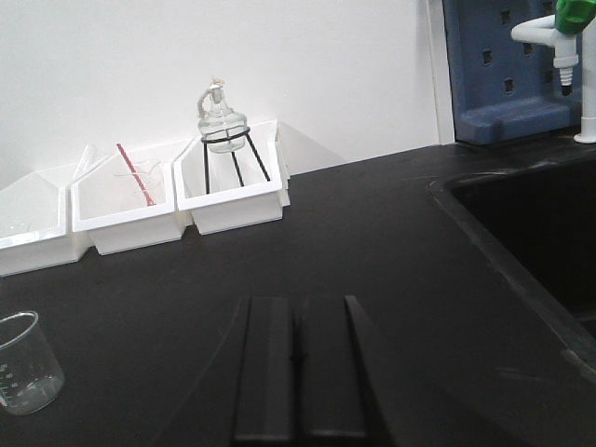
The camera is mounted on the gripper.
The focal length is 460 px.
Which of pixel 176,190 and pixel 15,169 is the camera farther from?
pixel 15,169
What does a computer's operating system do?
It manages the computer's hardware and lets other programs run.
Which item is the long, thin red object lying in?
The thin red object is in a white bin.
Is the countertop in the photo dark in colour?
Yes, the countertop is black.
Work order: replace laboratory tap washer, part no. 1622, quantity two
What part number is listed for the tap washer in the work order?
Part no. 1622
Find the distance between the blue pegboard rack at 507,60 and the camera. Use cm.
78.0
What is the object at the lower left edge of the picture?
A clear glass beaker
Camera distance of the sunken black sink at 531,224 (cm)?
66.0
